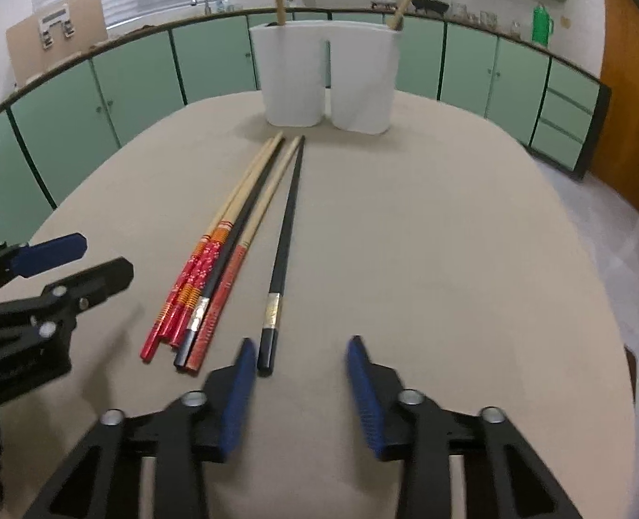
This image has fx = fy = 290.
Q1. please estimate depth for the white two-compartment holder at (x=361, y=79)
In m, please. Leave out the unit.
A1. 0.236

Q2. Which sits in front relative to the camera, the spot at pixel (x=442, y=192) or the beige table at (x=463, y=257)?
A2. beige table at (x=463, y=257)

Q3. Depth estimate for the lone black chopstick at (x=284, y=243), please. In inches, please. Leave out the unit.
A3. 6.6

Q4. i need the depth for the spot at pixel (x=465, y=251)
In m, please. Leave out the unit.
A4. 0.166

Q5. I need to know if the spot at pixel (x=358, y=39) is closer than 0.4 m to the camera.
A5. Yep

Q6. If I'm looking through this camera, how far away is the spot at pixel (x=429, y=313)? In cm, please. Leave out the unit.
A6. 13.7

